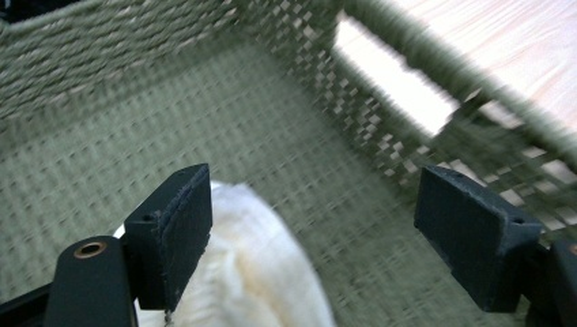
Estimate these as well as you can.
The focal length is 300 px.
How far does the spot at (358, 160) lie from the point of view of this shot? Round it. Close to 0.22 m.
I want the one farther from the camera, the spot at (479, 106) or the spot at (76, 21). It would be the spot at (76, 21).
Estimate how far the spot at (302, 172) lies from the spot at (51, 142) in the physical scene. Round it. Somewhere around 0.21 m.
